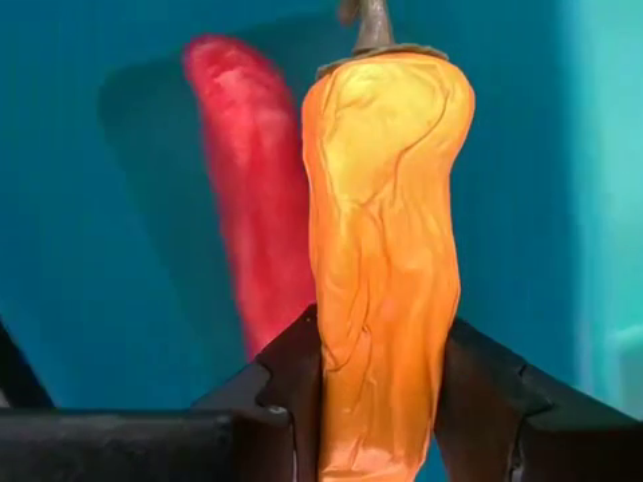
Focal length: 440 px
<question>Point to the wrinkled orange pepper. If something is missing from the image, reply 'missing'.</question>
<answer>(383, 255)</answer>
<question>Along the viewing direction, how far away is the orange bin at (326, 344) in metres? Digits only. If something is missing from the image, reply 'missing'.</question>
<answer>missing</answer>
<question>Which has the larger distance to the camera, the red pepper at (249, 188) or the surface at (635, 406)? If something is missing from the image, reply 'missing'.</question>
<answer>surface at (635, 406)</answer>
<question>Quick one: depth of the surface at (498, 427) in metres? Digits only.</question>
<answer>0.060</answer>
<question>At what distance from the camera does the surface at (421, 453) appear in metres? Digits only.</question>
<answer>0.082</answer>
